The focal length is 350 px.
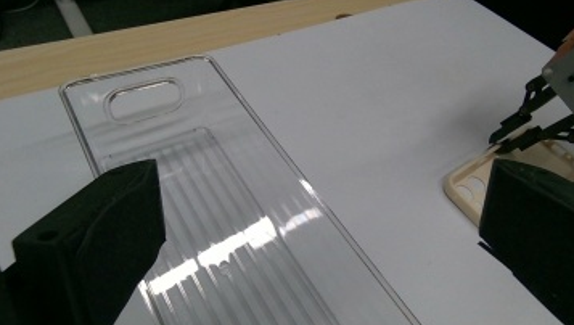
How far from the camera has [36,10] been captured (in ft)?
4.57

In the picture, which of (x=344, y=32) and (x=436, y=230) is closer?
(x=436, y=230)

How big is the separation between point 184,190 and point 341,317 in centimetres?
14.7

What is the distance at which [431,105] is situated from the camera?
1.275 ft

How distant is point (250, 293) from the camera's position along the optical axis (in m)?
0.23

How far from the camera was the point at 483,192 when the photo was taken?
0.32 meters

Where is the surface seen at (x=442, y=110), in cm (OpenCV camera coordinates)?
(17.5, -5.9, 38.6)

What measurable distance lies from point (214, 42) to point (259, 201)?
24.2 centimetres

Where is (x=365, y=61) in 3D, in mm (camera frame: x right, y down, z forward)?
(95, -120, 420)

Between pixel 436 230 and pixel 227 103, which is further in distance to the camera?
pixel 227 103

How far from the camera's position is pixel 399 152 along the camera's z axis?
33.3 cm

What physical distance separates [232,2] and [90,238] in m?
1.08

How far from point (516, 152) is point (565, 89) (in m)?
0.10

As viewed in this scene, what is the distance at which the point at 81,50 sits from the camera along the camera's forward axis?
1.239ft

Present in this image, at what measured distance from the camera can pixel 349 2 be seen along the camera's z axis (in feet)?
1.82

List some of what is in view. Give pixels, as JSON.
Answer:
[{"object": "clear plastic tray", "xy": [225, 246]}]

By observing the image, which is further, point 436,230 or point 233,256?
point 436,230

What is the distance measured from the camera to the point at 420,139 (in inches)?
13.78
